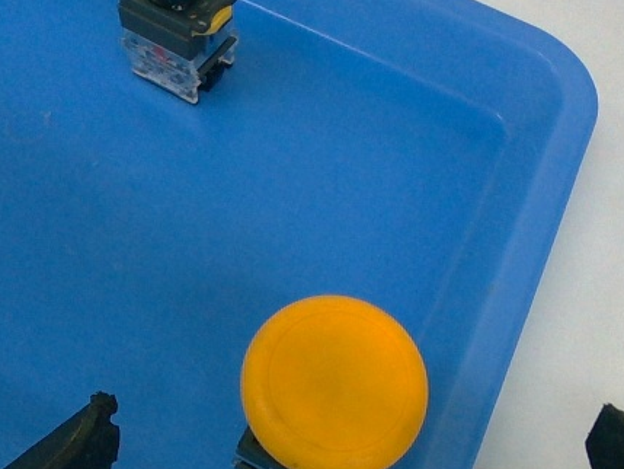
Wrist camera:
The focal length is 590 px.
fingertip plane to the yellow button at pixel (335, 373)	0.7 in.
